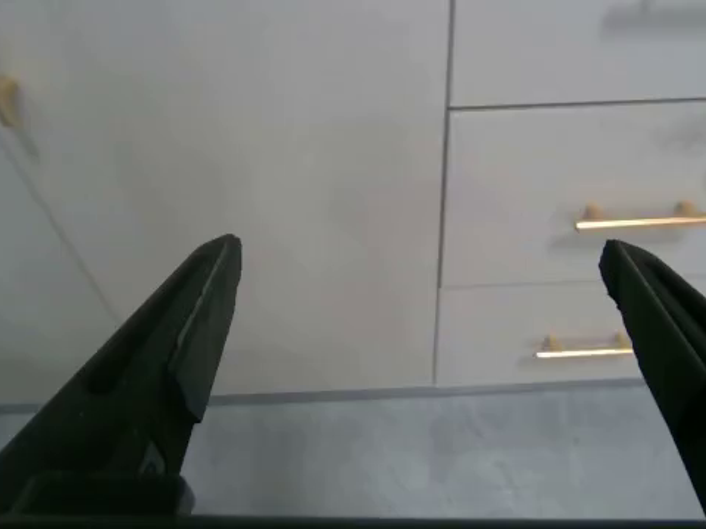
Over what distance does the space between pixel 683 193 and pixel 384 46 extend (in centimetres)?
36.2

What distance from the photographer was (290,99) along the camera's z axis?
0.405 m

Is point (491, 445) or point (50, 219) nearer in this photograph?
point (50, 219)

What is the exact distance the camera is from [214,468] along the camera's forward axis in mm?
737

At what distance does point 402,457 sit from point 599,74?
0.569m

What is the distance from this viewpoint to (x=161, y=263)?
565 millimetres

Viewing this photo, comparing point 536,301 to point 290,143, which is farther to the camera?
point 536,301

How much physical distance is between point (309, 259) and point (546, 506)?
483mm

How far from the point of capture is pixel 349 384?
78.8 centimetres

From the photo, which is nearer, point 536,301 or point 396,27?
point 396,27

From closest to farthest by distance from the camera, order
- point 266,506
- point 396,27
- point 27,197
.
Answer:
1. point 396,27
2. point 27,197
3. point 266,506

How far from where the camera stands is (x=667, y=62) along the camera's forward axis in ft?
1.269

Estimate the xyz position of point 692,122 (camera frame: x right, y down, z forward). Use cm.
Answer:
(32.1, -13.4, 42.8)

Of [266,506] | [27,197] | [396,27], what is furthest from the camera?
[266,506]

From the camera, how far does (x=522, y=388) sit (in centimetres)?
75.9

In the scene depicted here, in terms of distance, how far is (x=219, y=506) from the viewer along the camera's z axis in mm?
705

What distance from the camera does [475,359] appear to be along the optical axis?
2.391 ft

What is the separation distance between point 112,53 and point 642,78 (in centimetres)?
43.2

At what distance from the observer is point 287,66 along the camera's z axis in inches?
15.13

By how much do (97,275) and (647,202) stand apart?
0.621 metres

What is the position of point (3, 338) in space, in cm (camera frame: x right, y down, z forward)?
(-46.4, 9.9, 67.6)

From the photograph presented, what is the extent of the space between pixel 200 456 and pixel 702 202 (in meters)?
0.757

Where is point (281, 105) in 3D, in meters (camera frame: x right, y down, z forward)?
(-0.059, -0.134, 0.409)
